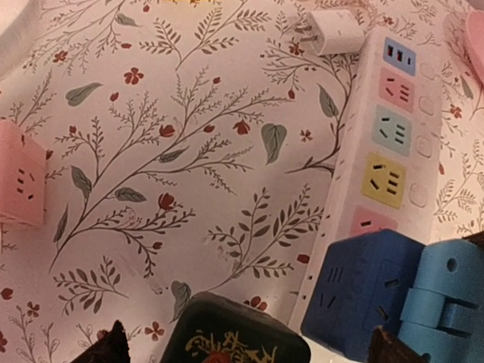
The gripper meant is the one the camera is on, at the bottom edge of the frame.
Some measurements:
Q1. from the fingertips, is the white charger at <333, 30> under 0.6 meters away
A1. yep

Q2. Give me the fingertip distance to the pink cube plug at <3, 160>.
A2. I estimate 16.7 centimeters.

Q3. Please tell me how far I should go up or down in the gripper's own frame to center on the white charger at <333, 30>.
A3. The gripper should go 11.6 centimeters up.

